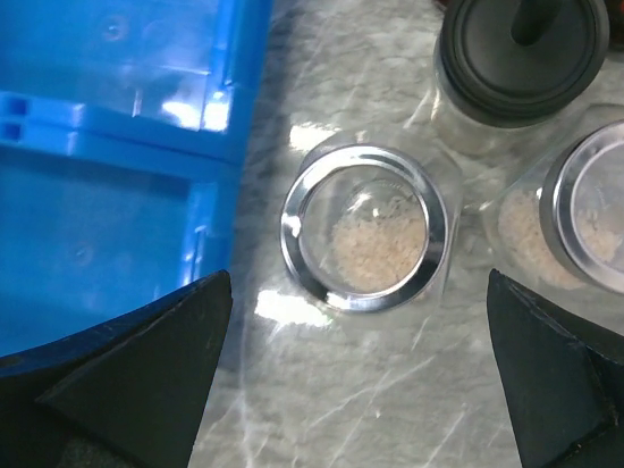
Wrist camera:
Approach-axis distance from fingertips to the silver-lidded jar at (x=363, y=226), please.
It's 0.101 m.
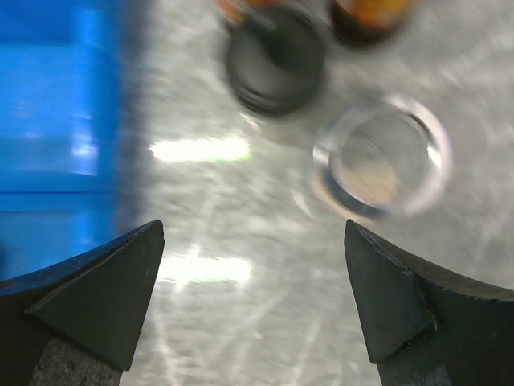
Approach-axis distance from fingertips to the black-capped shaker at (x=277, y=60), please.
It's 0.078 m.
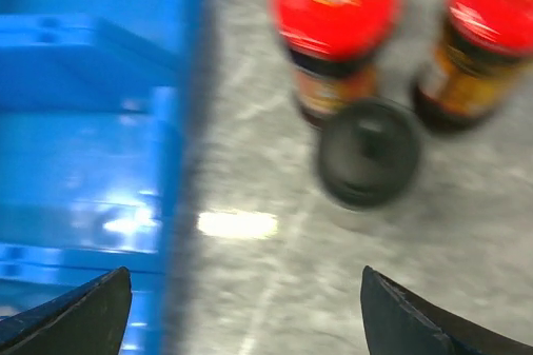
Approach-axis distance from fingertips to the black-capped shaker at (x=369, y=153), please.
It's 0.094 m.
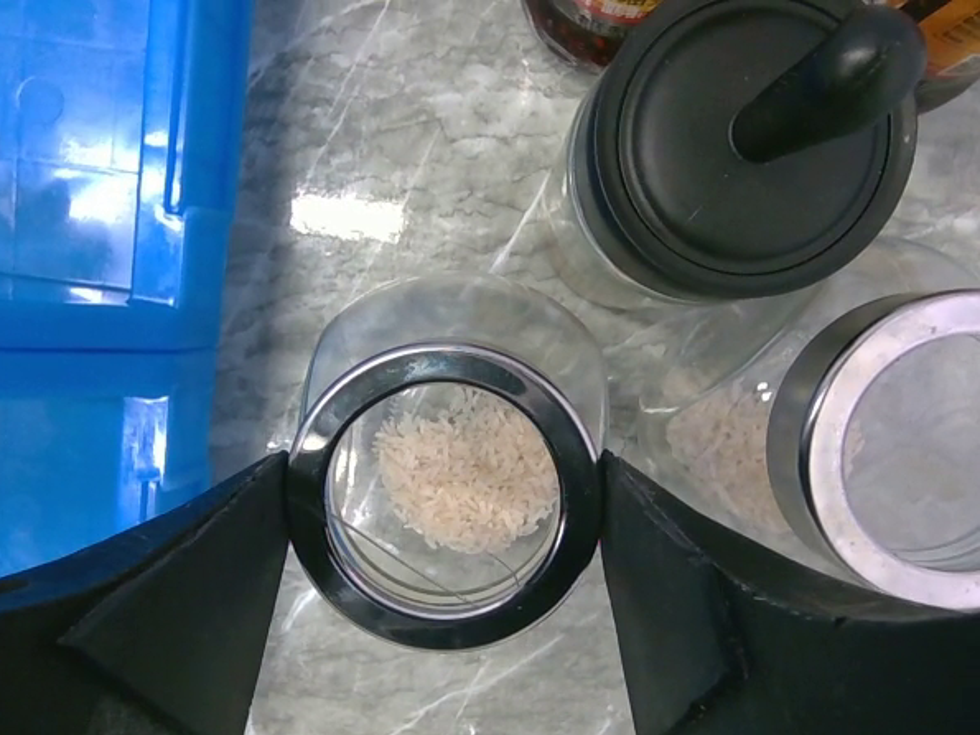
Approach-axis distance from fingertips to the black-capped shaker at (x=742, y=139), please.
It's 0.030 m.
